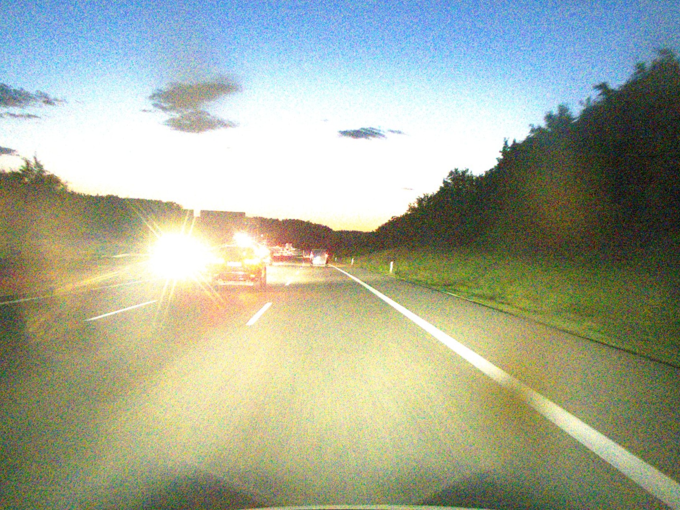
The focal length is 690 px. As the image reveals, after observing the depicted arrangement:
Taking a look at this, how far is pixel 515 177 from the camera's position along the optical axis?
74395 mm

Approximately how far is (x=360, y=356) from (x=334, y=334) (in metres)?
3.03

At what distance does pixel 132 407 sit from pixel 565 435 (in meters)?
4.07

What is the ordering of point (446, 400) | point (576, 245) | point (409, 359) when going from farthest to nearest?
point (576, 245) > point (409, 359) > point (446, 400)

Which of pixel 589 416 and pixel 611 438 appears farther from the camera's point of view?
pixel 589 416

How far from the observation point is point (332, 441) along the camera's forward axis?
18.8 feet

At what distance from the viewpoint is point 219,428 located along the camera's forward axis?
19.6 ft

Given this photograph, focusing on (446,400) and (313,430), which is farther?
(446,400)

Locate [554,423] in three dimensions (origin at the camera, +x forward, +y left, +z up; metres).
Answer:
(6.35, -1.98, -1.49)

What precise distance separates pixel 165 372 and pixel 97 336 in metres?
4.11

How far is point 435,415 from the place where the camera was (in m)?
6.64

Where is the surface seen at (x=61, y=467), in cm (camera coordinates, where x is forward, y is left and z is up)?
(489, 198, -144)

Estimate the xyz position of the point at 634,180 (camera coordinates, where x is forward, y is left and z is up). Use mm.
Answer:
(29844, -12789, 3076)

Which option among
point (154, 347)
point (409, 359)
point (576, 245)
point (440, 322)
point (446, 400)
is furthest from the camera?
point (576, 245)

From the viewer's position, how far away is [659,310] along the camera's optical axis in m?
17.8

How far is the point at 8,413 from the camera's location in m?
6.42

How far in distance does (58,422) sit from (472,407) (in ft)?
13.0

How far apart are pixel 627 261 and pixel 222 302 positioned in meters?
14.0

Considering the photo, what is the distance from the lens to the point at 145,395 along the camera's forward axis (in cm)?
735

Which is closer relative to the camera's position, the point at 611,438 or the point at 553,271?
the point at 611,438

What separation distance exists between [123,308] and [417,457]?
1374 cm

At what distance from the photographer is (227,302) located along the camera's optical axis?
20.8 m

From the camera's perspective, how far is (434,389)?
7908 millimetres
